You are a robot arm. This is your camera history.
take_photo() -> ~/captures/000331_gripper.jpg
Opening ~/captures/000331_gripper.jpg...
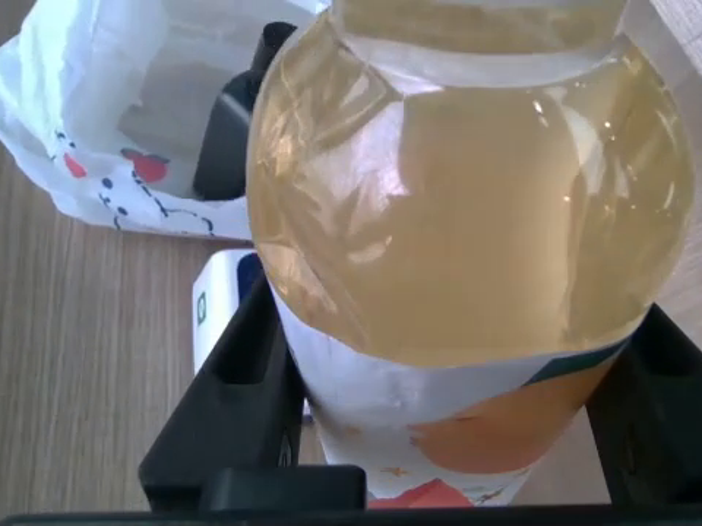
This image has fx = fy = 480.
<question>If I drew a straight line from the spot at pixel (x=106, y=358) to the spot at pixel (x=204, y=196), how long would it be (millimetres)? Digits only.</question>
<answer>121</answer>
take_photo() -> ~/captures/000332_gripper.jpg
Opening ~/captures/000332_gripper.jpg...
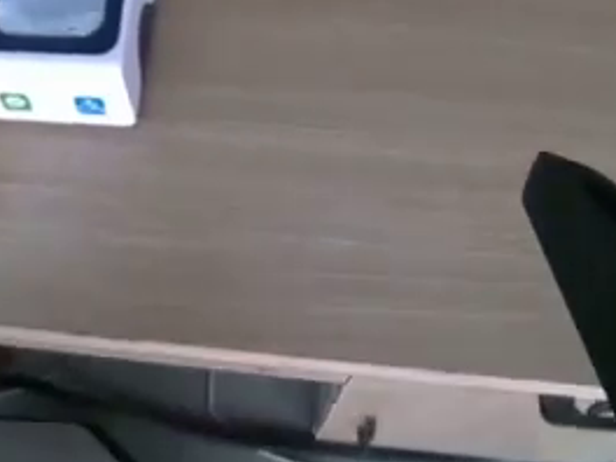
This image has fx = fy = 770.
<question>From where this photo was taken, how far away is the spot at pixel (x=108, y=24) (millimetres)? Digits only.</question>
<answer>402</answer>
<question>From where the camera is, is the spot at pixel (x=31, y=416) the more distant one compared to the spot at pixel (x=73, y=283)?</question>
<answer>Yep.</answer>
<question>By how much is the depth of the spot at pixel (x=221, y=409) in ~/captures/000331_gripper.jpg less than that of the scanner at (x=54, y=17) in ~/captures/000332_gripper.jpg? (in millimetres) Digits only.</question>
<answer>327</answer>
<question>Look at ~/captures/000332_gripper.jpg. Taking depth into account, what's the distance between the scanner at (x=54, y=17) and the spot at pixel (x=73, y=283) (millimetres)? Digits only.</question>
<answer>148</answer>
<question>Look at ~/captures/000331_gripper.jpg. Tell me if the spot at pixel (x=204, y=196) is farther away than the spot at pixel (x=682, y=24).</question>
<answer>Yep.</answer>
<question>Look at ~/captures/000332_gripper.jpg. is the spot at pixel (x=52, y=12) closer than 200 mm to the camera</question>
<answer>Nope.</answer>
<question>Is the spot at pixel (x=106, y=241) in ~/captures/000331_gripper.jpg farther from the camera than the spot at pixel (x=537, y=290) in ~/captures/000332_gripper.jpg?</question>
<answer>Nope.</answer>
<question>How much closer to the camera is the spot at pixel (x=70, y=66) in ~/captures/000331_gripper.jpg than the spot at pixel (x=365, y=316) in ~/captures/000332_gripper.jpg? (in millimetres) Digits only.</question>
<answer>153</answer>
